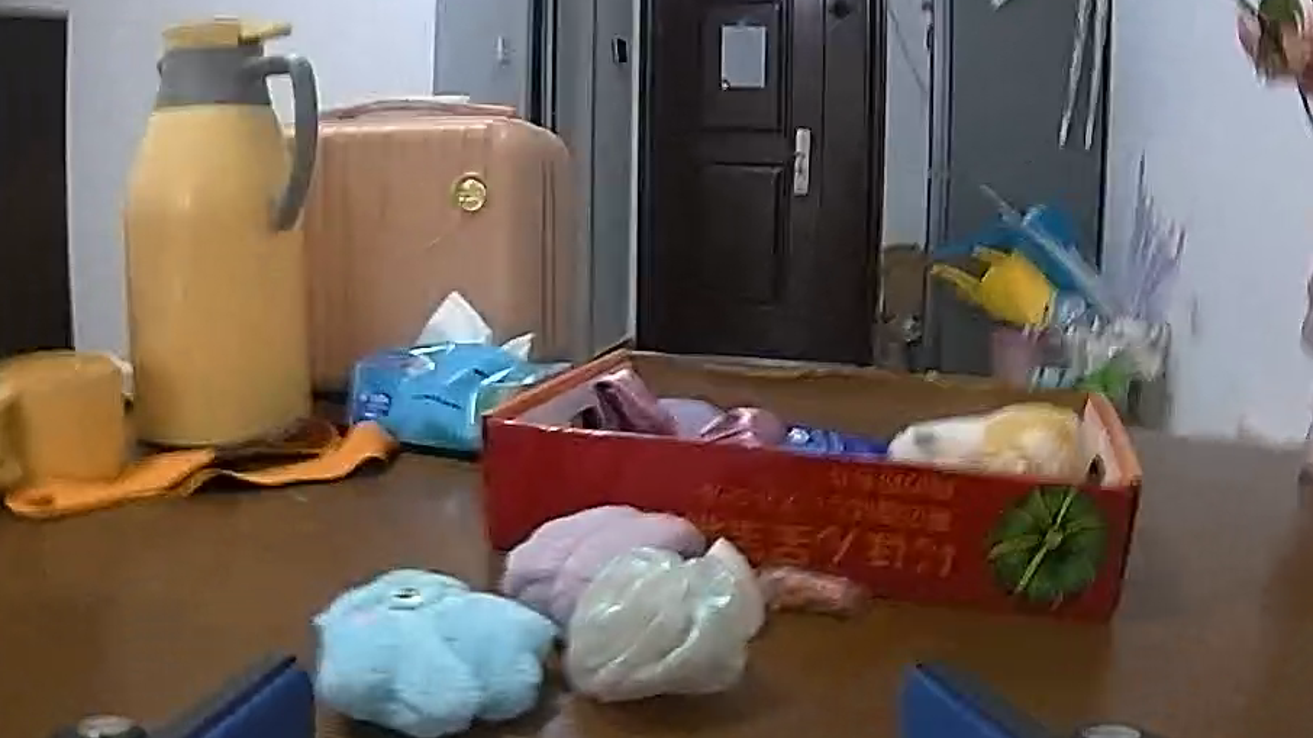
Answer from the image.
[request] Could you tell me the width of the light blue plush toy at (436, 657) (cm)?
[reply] 8.9 cm
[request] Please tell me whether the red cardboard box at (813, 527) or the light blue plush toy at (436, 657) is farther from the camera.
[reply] the red cardboard box
